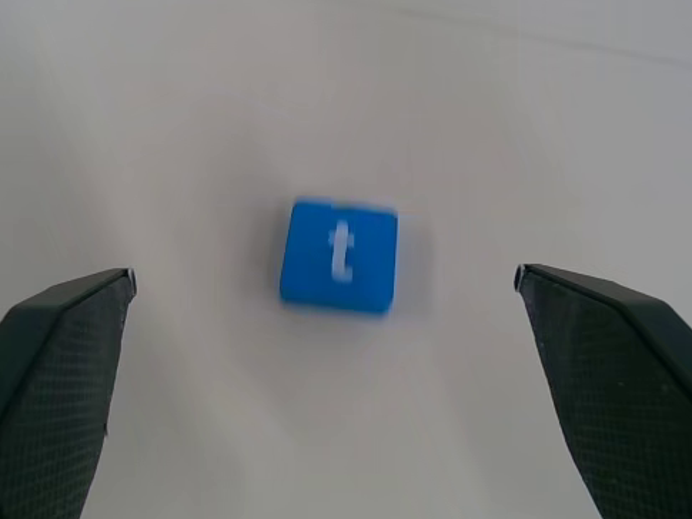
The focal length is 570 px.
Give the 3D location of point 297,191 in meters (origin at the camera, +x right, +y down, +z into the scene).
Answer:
(-0.017, -0.023, 0.192)

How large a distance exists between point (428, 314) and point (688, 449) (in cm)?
10.2

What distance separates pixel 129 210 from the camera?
0.19 metres

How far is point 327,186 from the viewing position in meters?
0.19

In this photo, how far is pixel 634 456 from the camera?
2.89 inches

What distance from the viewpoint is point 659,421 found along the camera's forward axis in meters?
0.07

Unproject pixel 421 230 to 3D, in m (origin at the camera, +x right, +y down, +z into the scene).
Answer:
(0.024, -0.010, 0.184)

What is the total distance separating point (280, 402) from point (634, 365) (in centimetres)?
9.2

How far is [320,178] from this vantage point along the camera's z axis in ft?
0.64

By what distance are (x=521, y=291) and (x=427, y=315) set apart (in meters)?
0.06

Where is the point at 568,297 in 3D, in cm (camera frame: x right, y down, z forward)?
(3.3, 0.6, 8.8)

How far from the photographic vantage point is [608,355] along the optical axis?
78mm

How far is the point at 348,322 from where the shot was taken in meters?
0.17

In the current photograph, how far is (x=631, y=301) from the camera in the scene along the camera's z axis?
0.08 meters

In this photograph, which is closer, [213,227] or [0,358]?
[0,358]

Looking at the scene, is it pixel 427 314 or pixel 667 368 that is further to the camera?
pixel 427 314

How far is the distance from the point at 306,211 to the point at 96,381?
0.353ft

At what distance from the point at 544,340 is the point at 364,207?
9.4 centimetres

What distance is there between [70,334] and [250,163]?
13.3cm

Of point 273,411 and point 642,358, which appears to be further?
point 273,411

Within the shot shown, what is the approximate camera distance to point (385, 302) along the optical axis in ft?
0.54
